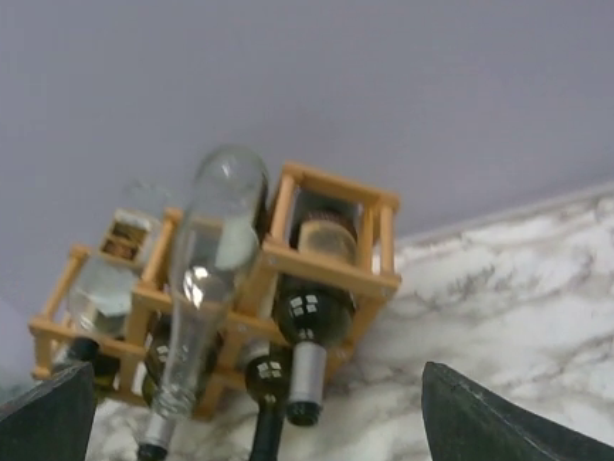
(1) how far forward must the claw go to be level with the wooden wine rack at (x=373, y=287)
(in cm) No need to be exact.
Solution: 25
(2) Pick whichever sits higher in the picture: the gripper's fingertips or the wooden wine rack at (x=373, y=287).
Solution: the wooden wine rack at (x=373, y=287)
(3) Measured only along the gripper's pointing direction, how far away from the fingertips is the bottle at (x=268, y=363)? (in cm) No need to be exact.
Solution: 25
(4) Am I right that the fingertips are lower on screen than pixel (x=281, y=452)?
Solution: no
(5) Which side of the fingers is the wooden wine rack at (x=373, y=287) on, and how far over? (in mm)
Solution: 91 right
